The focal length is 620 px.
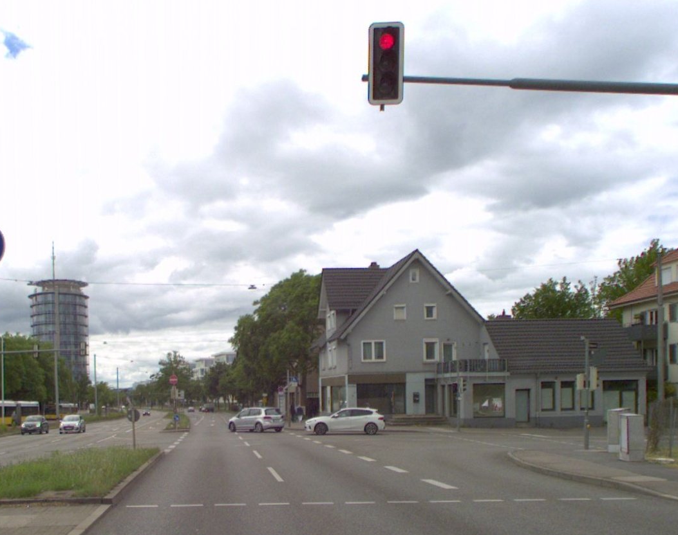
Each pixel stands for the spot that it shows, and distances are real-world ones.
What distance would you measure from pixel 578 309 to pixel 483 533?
2029 inches

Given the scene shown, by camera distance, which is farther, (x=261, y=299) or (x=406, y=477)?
(x=261, y=299)

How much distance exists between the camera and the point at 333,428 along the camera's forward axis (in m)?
33.6

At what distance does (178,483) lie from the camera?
1152 cm

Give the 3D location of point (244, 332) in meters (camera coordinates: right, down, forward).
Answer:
(-9.46, 6.26, 61.77)

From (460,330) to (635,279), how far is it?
22588 mm

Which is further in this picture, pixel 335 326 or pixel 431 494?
pixel 335 326

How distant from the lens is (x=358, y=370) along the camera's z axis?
44.3 meters

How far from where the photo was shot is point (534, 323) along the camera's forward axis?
4622 centimetres

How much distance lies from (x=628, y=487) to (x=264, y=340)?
165ft

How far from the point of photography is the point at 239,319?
61.7 metres

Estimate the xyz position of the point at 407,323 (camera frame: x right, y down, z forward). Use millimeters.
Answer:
(4454, 3963, 45672)

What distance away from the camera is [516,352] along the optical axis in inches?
1718

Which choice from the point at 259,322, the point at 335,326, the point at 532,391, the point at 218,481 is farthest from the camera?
the point at 259,322

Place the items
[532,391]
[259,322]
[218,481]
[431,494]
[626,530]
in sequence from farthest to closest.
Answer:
[259,322] → [532,391] → [218,481] → [431,494] → [626,530]

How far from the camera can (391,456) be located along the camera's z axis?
1867 cm

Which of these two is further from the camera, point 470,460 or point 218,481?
point 470,460

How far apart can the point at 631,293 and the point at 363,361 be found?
75.7ft

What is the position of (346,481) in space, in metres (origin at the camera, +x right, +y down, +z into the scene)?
(0.17, 4.22, 12.28)

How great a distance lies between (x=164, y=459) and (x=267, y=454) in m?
3.55

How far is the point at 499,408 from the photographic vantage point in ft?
137

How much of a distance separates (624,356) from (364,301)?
17137 mm

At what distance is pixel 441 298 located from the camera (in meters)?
46.5
